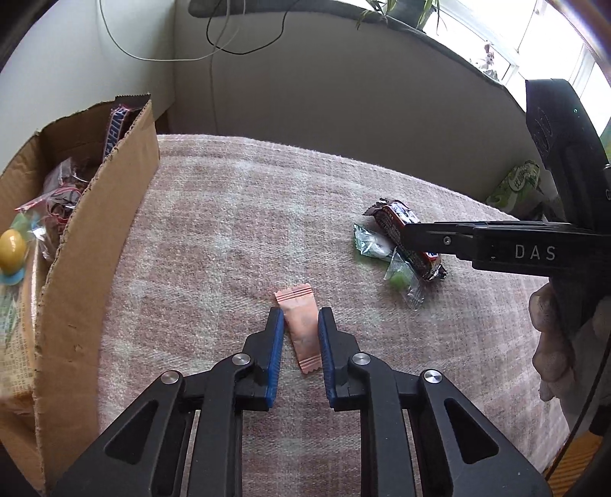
3D dist the pink sachet at [301, 326] to the cardboard box at [99, 245] = 117 mm.
the spot at [136, 194] distance from the spot at [319, 369] = 165 mm.
camera-to-spot at [436, 181] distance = 675 mm.
depth at the cardboard box at [99, 245] = 90 mm.
